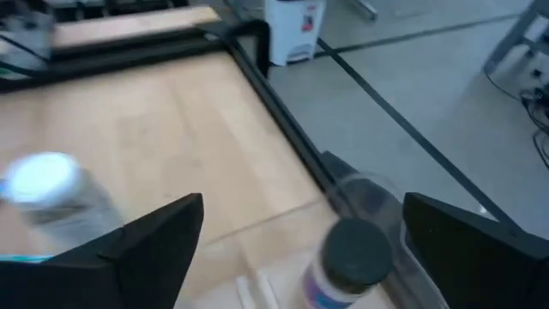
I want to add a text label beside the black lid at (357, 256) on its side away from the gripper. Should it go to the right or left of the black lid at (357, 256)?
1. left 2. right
2
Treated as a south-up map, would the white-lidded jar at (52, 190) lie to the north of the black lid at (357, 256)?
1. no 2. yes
1
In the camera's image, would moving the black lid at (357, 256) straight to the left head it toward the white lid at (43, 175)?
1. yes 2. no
1
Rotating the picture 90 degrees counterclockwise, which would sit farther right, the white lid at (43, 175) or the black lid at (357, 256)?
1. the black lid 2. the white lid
1
